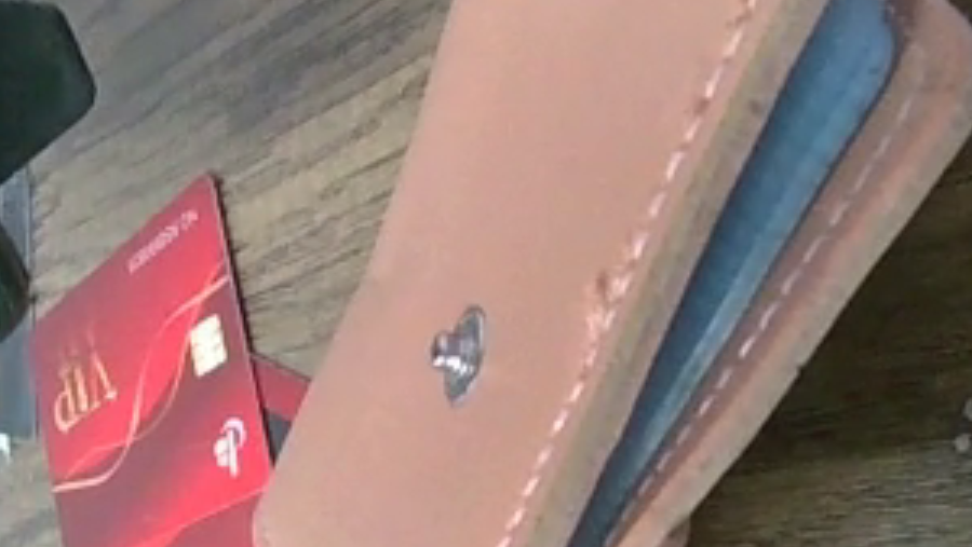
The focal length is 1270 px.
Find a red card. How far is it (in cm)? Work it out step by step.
Pixel: (153, 425)
Opposite edges: (117, 252), (174, 537)
Apparent span = sqrt((174 - 117)**2 + (537 - 252)**2) = 291 px
Actual span ~ 5.5 cm
Distance from the camera = focal length * actual span / apparent span = 1270 * 5.5 / 291 = 24.0 cm
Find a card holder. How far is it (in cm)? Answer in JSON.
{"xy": [688, 118], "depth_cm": 8.1}
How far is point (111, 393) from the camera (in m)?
0.242
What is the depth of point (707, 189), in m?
0.081
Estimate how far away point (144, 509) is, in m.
0.235
